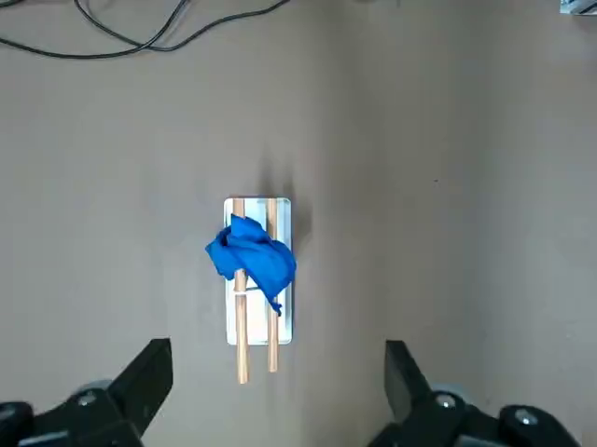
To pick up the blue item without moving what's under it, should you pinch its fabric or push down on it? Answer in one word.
Pinch

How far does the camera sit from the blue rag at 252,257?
441 mm

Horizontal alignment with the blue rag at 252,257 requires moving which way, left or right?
left

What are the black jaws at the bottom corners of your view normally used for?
Gripping and picking up objects

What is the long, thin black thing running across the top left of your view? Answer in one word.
Cable

